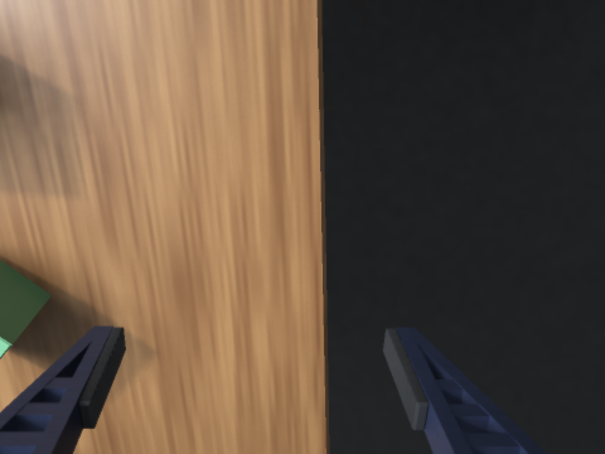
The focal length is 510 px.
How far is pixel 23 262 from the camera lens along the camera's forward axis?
0.22 m

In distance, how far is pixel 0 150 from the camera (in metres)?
0.20

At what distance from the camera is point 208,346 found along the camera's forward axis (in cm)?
24.5

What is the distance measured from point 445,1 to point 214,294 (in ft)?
2.32

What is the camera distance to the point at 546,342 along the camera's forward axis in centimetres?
102.1

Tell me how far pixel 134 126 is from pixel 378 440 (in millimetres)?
1037

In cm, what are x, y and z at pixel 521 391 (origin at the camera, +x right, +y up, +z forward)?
(43.7, -33.0, 106.2)

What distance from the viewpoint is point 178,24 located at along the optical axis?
0.19 metres

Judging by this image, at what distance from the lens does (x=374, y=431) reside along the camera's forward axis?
1.08 m

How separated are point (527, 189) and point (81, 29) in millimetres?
852

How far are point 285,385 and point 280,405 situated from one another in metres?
0.01

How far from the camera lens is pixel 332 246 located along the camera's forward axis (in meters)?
0.92

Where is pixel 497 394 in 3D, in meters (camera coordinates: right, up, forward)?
(0.390, -0.336, 1.061)

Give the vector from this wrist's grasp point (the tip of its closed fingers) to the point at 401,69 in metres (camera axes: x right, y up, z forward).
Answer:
(0.165, 0.272, 0.695)

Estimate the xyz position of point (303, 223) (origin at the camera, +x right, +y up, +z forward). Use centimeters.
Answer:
(0.0, 0.1, 22.4)

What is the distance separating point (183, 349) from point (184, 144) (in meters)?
0.10

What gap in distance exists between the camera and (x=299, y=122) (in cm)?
20.8

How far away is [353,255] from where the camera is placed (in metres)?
0.93

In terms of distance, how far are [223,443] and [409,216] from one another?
69.1 cm
